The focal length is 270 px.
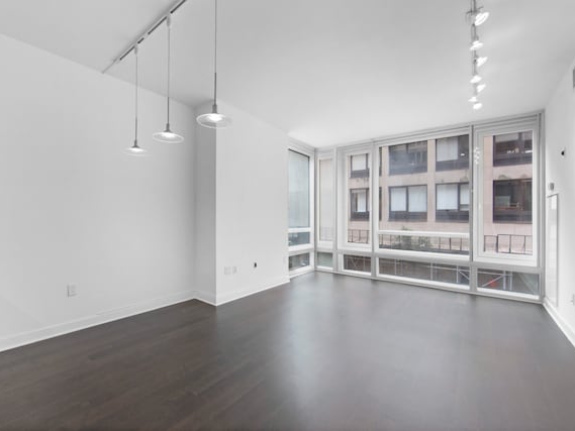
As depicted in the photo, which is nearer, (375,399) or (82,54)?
(375,399)

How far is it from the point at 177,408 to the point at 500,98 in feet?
16.9

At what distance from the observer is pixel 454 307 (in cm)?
406

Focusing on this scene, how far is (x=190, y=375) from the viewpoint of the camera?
7.33 feet

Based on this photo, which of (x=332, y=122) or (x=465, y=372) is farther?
(x=332, y=122)

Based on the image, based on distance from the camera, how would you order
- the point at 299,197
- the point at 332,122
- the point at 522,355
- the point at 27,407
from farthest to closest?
the point at 299,197, the point at 332,122, the point at 522,355, the point at 27,407

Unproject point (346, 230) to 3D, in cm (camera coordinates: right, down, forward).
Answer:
(136, 35, 635)

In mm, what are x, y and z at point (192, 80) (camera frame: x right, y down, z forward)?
(-1200, -1704, 3385)

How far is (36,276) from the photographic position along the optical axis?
109 inches

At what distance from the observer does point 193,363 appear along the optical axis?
2.42m

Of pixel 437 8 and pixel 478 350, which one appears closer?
pixel 437 8

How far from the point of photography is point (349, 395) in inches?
79.8

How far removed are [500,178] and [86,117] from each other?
6.17m

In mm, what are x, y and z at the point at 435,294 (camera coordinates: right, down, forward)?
(2534, 1358, 4725)

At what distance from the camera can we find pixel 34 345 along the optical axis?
2.67 meters

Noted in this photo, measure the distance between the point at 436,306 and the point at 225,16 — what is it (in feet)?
14.7

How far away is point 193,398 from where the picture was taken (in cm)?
196

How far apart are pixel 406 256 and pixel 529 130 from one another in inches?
112

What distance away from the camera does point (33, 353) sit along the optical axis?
99.5 inches

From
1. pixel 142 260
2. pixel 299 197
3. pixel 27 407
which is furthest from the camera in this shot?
pixel 299 197

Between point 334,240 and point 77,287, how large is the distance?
188 inches

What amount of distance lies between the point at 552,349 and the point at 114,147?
538 centimetres

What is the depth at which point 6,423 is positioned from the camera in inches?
66.7
